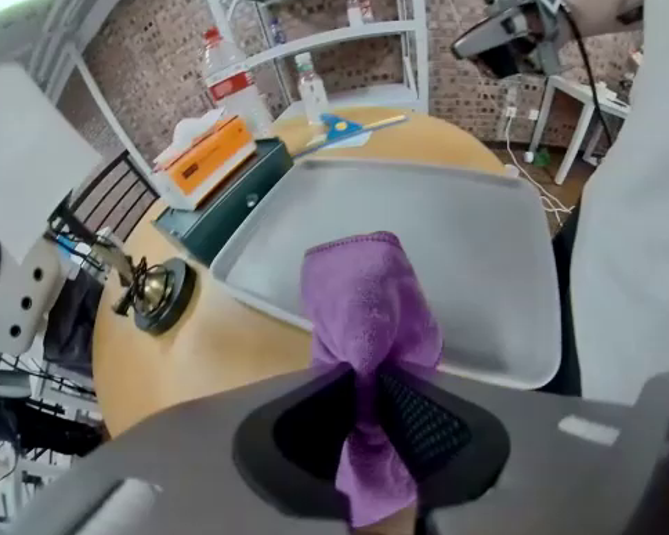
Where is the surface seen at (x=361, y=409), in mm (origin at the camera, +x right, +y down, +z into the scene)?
(12, 75, 96)

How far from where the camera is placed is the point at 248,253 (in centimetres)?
28.8

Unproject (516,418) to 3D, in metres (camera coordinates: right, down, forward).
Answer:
(0.050, 0.044, 0.038)

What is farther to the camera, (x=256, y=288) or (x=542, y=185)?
(x=542, y=185)

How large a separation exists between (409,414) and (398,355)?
1.27 inches

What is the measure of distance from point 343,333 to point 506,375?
15.7 cm

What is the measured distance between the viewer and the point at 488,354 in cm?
14.6

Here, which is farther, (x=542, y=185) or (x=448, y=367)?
(x=542, y=185)

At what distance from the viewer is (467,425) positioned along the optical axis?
0.142 ft

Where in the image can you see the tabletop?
(213, 339)

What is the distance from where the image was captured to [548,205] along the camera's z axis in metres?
0.885

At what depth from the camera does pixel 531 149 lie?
111.1 centimetres

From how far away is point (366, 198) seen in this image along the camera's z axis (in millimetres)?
281

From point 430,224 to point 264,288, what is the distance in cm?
21.5

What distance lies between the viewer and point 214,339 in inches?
9.46

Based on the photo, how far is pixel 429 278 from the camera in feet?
0.648

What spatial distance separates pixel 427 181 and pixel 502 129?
1.751 metres

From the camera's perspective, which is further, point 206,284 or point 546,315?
point 206,284

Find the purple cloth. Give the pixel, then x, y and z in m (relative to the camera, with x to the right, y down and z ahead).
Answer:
(364, 303), at (0.014, 0.018, 0.099)
